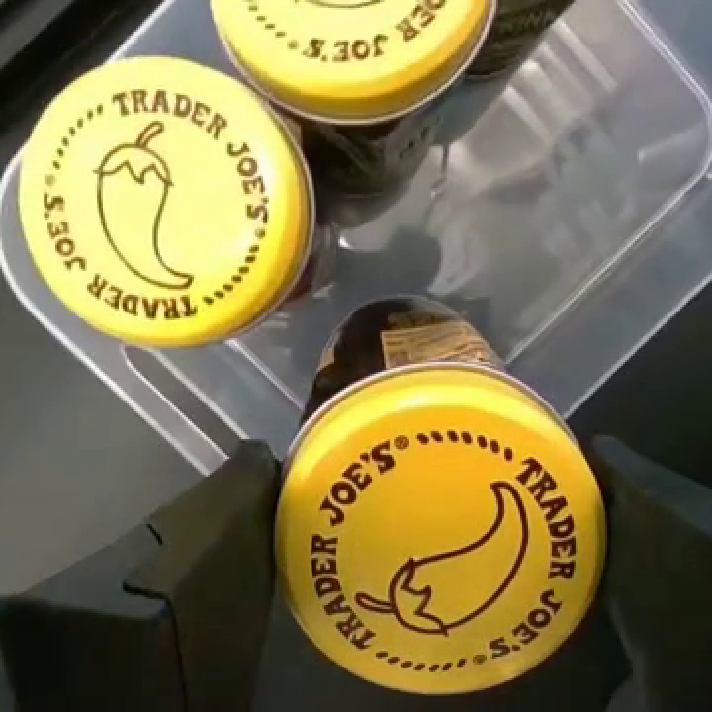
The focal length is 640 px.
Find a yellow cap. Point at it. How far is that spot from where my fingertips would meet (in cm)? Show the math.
Where the fingertips would meet: at (429, 475), depth ≈ 11.0 cm
Yellow cap: at (169, 218), depth ≈ 9.4 cm
Forward = object depth - fingertip depth = 9.4 - 11.0 = -1.6 cm
Right of the fingertips ≈ -4.0 cm
Down from the fingertips ≈ -4.0 cm
Total distance = √(forward² + right² + down²) = √((-1.6)² + (-4.0)² + (-4.0)²) = 5.9 cm
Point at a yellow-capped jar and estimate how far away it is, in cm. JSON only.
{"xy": [356, 62], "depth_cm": 9.2}
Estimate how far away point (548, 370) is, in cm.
22.4
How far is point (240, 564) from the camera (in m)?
0.08
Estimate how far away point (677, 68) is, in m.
0.21
